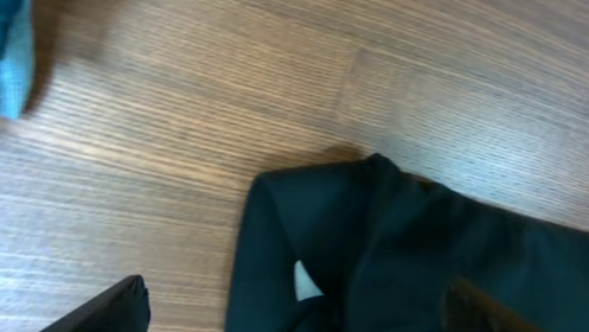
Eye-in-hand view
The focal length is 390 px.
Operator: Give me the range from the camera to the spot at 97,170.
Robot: It's roughly 19.7 centimetres from the lens.
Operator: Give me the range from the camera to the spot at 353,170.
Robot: It's roughly 22.4 centimetres from the lens.
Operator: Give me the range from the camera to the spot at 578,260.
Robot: It's roughly 27.2 centimetres from the lens.
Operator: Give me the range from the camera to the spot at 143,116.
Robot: It's roughly 19.6 centimetres from the lens.
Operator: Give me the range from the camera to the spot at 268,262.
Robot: It's roughly 22.7 centimetres from the lens.
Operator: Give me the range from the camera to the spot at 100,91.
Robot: It's roughly 18.9 centimetres from the lens.
